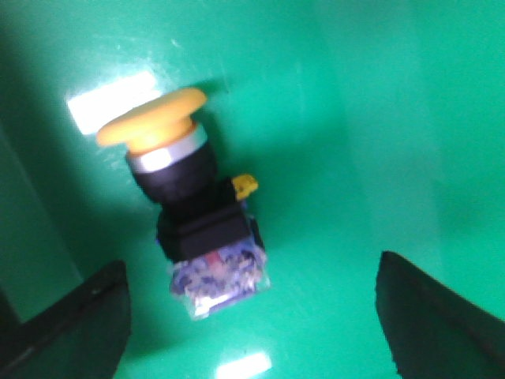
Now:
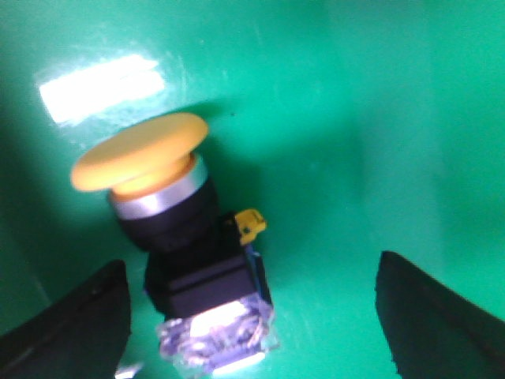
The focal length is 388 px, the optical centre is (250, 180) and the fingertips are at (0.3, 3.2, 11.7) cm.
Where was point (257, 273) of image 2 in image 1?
[251, 225]
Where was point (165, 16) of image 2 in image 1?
[172, 14]
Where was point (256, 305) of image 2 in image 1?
[250, 249]
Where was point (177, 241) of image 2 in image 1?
[183, 191]
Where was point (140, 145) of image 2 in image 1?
[151, 109]
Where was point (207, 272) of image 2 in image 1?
[208, 219]
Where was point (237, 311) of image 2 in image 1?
[234, 254]
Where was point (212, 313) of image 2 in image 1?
[213, 255]
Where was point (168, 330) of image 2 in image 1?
[177, 271]
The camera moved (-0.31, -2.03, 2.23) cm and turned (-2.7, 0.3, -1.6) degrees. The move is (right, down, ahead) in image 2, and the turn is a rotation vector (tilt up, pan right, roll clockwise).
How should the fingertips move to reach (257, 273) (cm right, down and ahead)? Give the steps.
Match in image 1: (251, 225)
Lens distortion: small
Corrected for the turn = (251, 225) rotated by (2.7, -0.3, 1.6) degrees = (248, 207)
Shift in y = 207 - 273 = -66 px
Pixels from centre = 207 - 180 = 27 px
Depth = (focal length * move down - pixels from centre * move ahead) / shift = (388 * (-2.03) - 27 * 2.23) / (-66) = (-787.64 - 60.21) / (-66) = -847.85 / (-66) = 12.8 cm
Right of the camera = (x - centre x) * depth / focal length = (257 - 250) * 12.8 / 388 = 0.2 cm
Down from the camera = (y - centre y) * depth / focal length = (273 - 180) * 12.8 / 388 = 3.1 cm
Offset = (right, down, depth) - fingertips = (0.2, 3.1, 12.8) - (0.3, 3.2, 11.7) = (-0.1, -0.1, 1.1) cm
Between the fingers? maybe
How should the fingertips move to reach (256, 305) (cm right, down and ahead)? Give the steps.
Match in image 1: (250, 249)
Lens distortion: small
Corrected for the turn = (250, 249) rotated by (2.7, -0.3, 1.6) degrees = (246, 230)
Shift in y = 230 - 305 = -75 px
Pixels from centre = 230 - 180 = 50 px
Depth = (focal length * move down - pixels from centre * move ahead) / shift = (388 * (-2.03) - 50 * 2.23) / (-75) = (-787.64 - 111.5) / (-75) = -899.14 / (-75) = 12.0 cm
Right of the camera = (x - centre x) * depth / focal length = (256 - 250) * 12.0 / 388 = 0.2 cm
Down from the camera = (y - centre y) * depth / focal length = (305 - 180) * 12.0 / 388 = 3.9 cm
Offset = (right, down, depth) - fingertips = (0.2, 3.9, 12.0) - (0.3, 3.2, 11.7) = (-0.1, 0.7, 0.3) cm
Between the fingers? yes
